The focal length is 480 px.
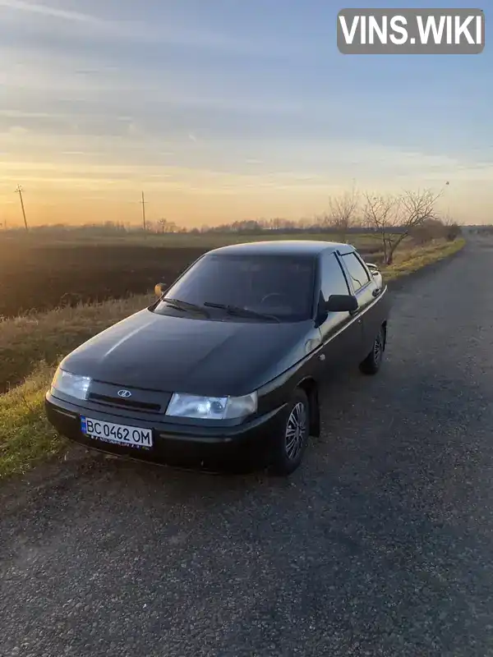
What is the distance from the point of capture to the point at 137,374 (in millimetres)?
3119

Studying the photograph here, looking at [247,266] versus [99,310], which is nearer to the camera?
[247,266]

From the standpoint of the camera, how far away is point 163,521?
2.97m

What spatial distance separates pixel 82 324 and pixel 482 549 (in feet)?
29.0

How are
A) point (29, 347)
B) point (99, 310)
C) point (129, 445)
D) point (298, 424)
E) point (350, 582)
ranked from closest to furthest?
point (350, 582), point (129, 445), point (298, 424), point (29, 347), point (99, 310)

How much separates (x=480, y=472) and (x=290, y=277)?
216cm

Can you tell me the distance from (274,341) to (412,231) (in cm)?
2428

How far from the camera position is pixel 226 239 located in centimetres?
6178

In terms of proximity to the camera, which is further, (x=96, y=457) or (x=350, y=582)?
(x=96, y=457)

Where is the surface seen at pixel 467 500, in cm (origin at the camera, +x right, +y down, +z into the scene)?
(147, 114, 322)

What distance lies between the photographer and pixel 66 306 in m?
14.3

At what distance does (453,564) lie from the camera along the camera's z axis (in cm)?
262

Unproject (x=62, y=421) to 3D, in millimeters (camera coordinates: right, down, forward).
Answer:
(-1255, 634, 3299)

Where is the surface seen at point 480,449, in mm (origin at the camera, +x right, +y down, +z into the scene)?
(1908, 989, 3959)

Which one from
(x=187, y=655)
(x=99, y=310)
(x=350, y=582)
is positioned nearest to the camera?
(x=187, y=655)

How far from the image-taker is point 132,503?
314 cm

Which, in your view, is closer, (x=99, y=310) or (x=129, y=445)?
(x=129, y=445)

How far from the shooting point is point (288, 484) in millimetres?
3398

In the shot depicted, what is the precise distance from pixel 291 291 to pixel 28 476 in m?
2.49

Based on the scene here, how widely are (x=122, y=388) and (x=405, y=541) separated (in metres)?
1.92

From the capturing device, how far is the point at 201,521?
2.97 m

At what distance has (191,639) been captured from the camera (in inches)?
84.1

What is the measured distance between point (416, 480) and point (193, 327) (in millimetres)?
1998
